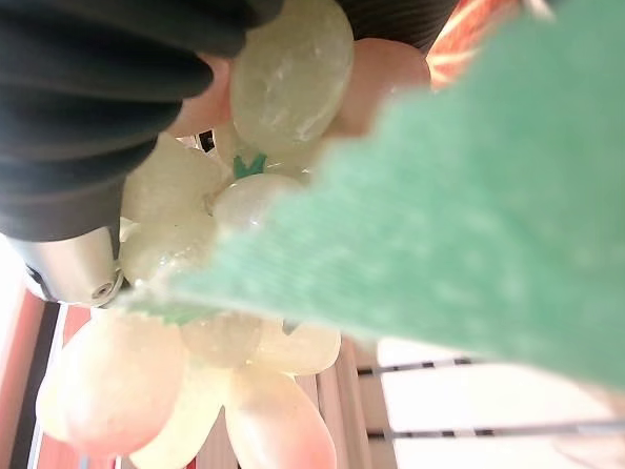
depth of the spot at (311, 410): 8 centimetres
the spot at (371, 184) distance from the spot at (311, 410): 6 centimetres
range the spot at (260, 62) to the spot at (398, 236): 5 centimetres
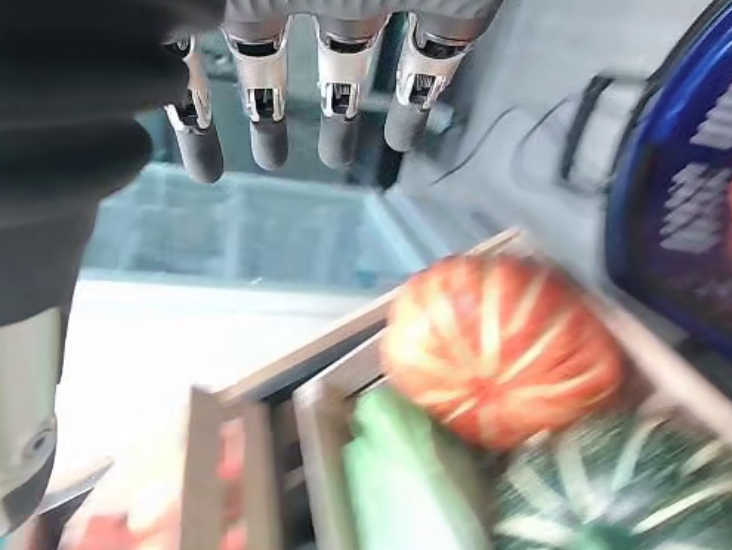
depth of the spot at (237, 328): 86 centimetres
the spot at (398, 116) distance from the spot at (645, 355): 41 centimetres
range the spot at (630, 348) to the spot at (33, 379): 52 centimetres
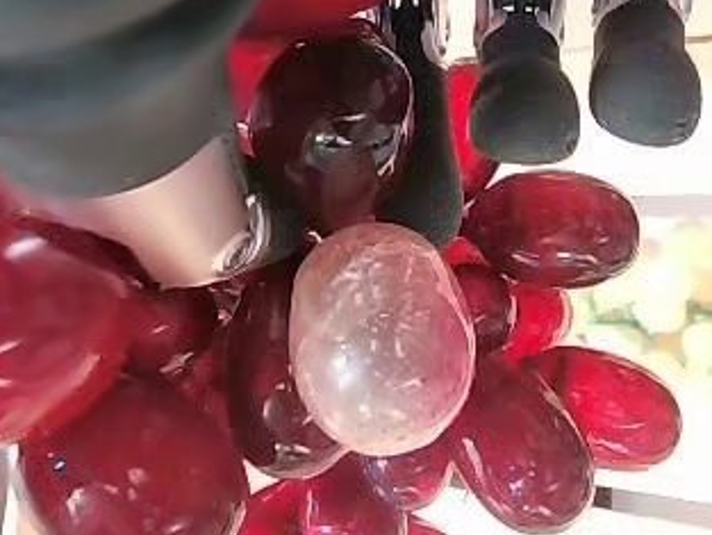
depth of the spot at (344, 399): 9 centimetres
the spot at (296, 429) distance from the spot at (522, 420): 4 centimetres
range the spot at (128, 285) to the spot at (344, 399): 3 centimetres
